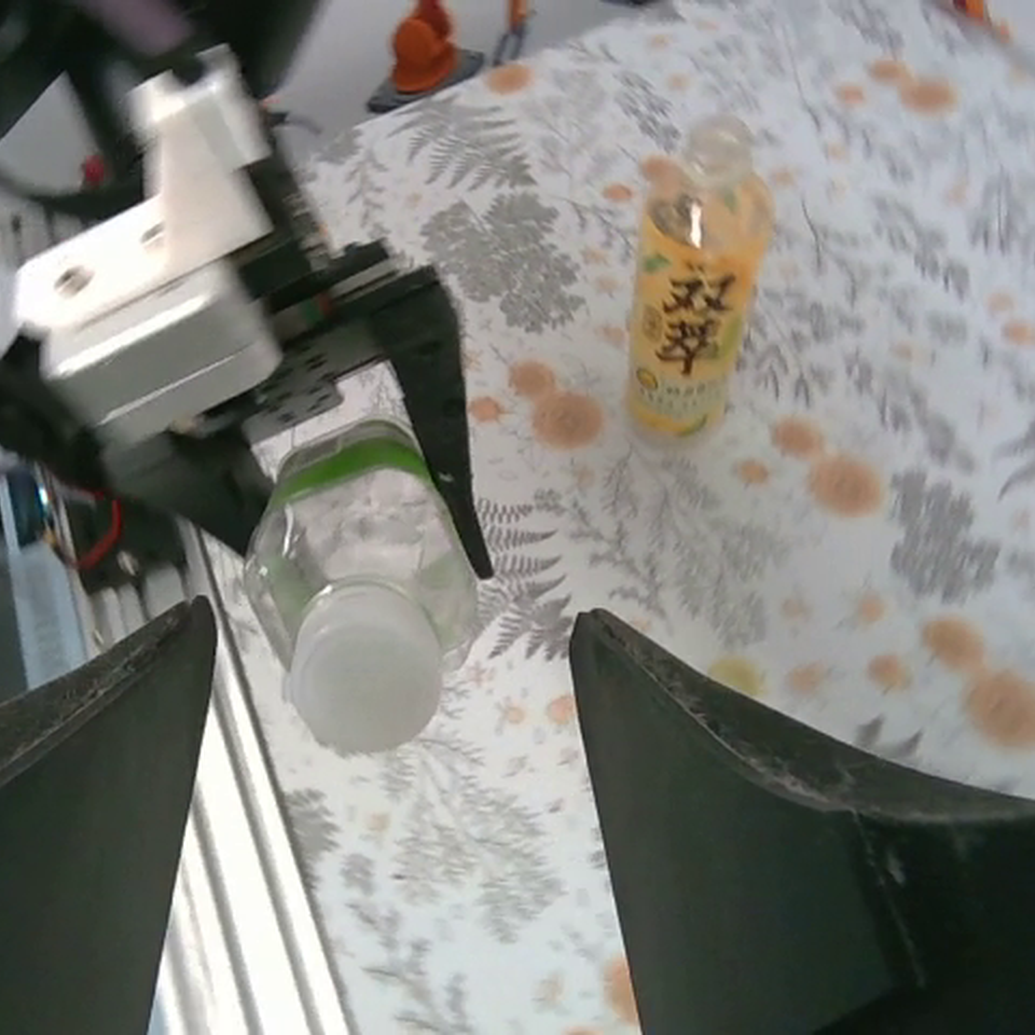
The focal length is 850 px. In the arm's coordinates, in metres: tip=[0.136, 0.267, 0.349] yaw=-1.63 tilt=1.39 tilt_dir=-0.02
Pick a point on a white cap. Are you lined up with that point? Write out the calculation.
White cap: pixel (365, 680)
Spot straight below the gripper: (421, 687)
Error right in the image ≈ -0.011 m
Error up in the image ≈ 0.001 m
Image right, in the arm's axes = (cos(yaw), sin(yaw)) = (cos(-1.63), sin(-1.63)) = (-0.059, -0.998)
Image up, in the arm's axes = (-sin(yaw), cos(yaw)) = (0.998, -0.059)
Move = error right × image right + error up × image up = -0.011 × (-0.059, -0.998) + 0.001 × (0.998, -0.059) = (0.002, 0.011) m
Goal = tip + move = (0.136, 0.267) + (0.002, 0.011) = (0.138, 0.278) m
Length of the move = √(0.002² + 0.011²) = 0.011 m
Lined up (within 0.02 m)? 0.011 < 0.02, so yes
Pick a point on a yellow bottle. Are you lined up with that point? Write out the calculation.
Yellow bottle: pixel (710, 214)
Spot straight below the gripper: (421, 687)
Error right in the image ≈ 0.119 m
Error up in the image ≈ 0.259 m
Image right, in the arm's axes = (cos(yaw), sin(yaw)) = (cos(-1.63), sin(-1.63)) = (-0.059, -0.998)
Image up, in the arm's axes = (-sin(yaw), cos(yaw)) = (0.998, -0.059)
Move = error right × image right + error up × image up = 0.119 × (-0.059, -0.998) + 0.259 × (0.998, -0.059) = (0.251, -0.134) m
Goal = tip + move = (0.136, 0.267) + (0.251, -0.134) = (0.387, 0.133) m
Length of the move = √(0.251² + (-0.134)²) = 0.285 m
Lined up (within 0.02 m)? 0.285 ≥ 0.02, so no
